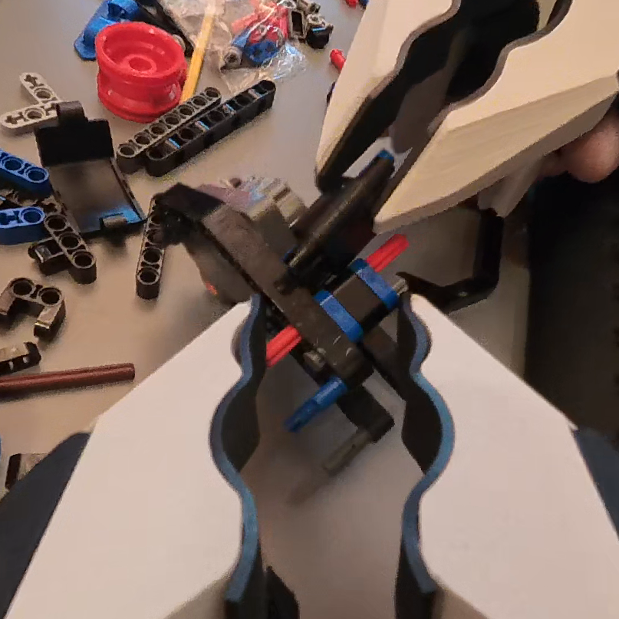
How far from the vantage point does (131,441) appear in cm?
9.1

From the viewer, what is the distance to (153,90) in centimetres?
23.7

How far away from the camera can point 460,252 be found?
9.81 inches

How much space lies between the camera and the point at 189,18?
0.276 meters

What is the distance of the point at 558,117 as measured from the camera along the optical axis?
14.4 cm
